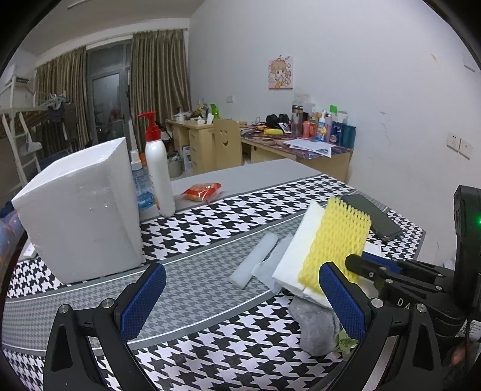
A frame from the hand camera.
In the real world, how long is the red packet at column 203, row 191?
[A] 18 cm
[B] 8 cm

[B] 8 cm

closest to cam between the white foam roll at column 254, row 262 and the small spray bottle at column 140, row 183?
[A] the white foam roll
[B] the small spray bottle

[A] the white foam roll

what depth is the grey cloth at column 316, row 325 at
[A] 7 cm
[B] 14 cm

[B] 14 cm

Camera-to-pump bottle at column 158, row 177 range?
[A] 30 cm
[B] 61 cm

[A] 30 cm

